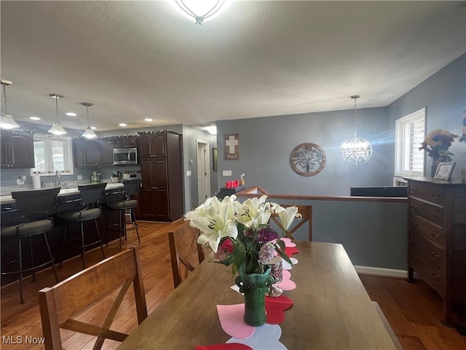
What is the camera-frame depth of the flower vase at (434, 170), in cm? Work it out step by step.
Edges: (437, 160), (431, 177)
True span across the view: about 18.4 cm
Span in pixels = sqrt((437 - 431)^2 + (177 - 160)^2) = 18 px
Focal length: about 220 px
Depth = focal length * true span / span in pixels = 220 * 18.4 / 18 = 224.9 cm
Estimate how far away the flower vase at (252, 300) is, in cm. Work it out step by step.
Edges: (248, 273), (261, 325)
True span across the view: about 19.6 cm
Span in pixels = sqrt((261 - 248)^2 + (325 - 273)^2) = 54 px
Depth = focal length * true span / span in pixels = 220 * 19.6 / 54 = 79.9 cm
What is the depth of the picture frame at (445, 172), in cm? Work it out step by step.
Edges: (433, 178), (455, 162)
True span across the view: about 24.9 cm
Span in pixels = sqrt((455 - 433)^2 + (178 - 162)^2) = 27 px
Depth = focal length * true span / span in pixels = 220 * 24.9 / 27 = 202.9 cm
